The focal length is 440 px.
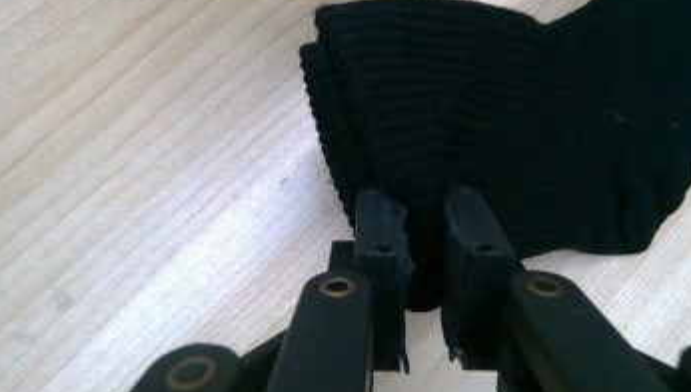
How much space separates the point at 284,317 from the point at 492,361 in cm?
9.4

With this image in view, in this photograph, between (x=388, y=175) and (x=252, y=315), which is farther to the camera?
(x=252, y=315)

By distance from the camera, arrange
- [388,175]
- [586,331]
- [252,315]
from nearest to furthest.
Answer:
[586,331]
[388,175]
[252,315]

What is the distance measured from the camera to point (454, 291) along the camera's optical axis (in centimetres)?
8.2

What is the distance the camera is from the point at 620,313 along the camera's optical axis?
166 millimetres

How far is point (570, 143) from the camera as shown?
0.498 ft

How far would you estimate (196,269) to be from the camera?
160mm

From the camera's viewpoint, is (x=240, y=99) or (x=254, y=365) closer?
(x=254, y=365)

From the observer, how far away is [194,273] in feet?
0.525

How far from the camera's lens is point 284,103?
171mm

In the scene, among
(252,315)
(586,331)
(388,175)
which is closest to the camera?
(586,331)

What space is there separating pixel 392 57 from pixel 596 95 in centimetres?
11.1

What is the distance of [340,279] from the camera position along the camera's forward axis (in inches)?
2.90

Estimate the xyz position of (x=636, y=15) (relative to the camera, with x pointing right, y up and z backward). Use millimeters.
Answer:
(119, 74, -169)

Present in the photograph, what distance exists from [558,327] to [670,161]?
5.94 inches

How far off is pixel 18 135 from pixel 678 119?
257mm

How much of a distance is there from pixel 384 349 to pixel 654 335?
0.147 m

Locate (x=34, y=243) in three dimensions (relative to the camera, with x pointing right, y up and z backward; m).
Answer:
(-0.109, -0.017, -0.158)

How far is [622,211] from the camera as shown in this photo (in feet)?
0.533

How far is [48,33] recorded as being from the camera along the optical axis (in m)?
0.169

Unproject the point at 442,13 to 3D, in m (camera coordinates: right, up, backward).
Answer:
(0.024, 0.046, -0.107)

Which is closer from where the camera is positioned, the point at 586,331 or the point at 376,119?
the point at 586,331

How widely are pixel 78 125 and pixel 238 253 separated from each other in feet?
0.248
